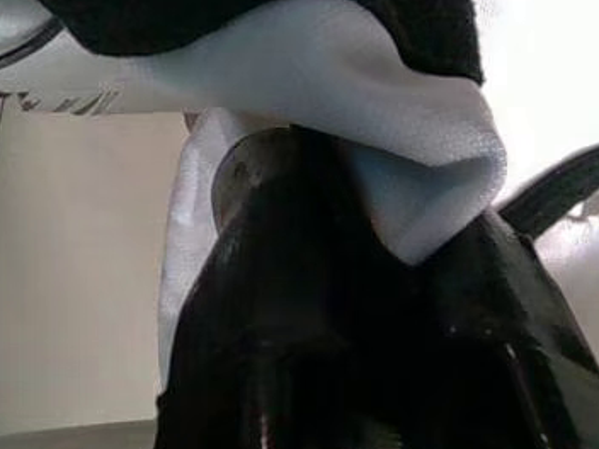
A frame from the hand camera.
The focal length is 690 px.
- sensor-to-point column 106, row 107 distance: 0.335 metres.
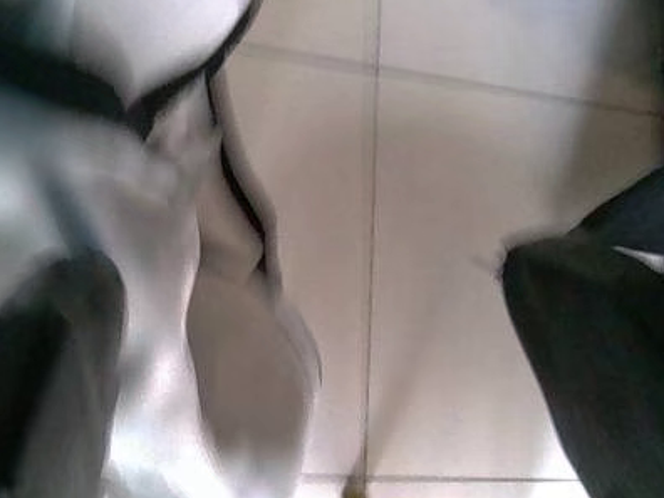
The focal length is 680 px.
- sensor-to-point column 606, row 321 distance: 0.078 metres.
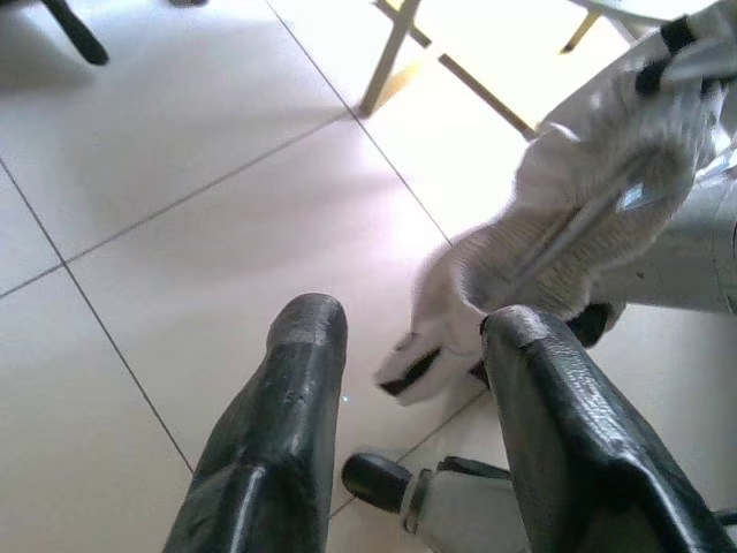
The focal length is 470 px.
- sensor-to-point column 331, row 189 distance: 0.843 metres.
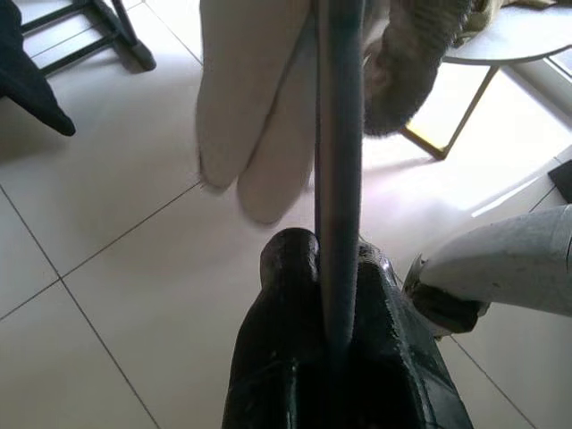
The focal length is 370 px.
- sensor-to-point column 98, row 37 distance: 0.942 metres.
